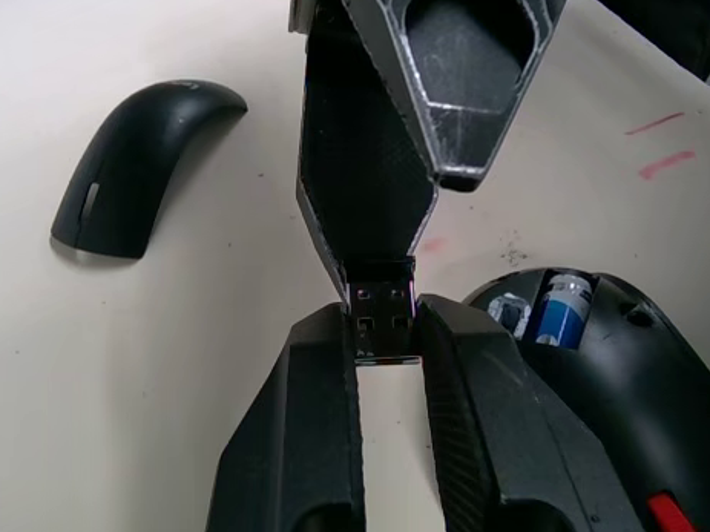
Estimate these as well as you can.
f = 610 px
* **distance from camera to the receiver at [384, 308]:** 10.2 centimeters
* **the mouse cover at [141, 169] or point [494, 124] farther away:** the mouse cover at [141, 169]
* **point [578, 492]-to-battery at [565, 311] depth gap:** 10.5 centimeters
